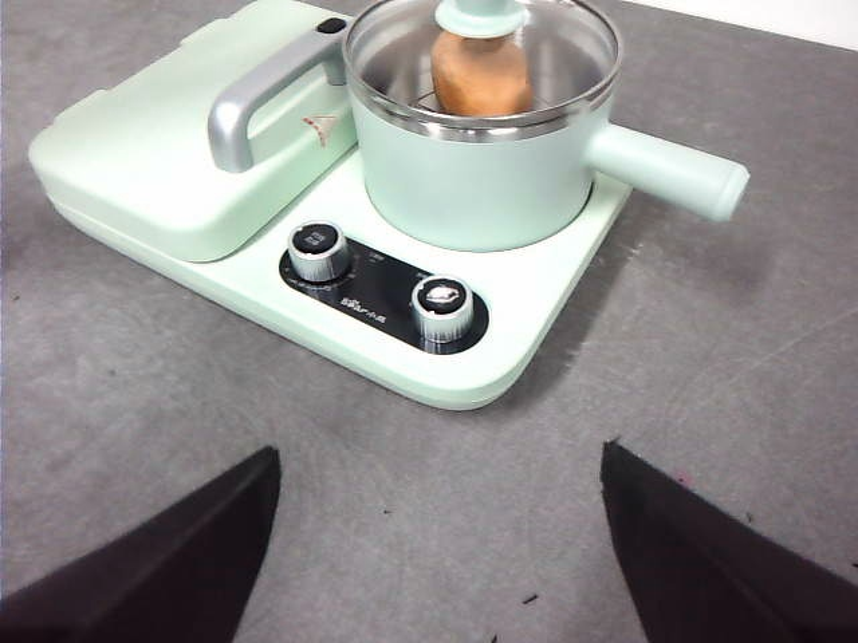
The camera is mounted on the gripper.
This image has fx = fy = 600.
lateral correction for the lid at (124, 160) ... left
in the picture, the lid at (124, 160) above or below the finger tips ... above
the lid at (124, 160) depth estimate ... 37.6 cm
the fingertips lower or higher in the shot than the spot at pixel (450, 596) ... higher
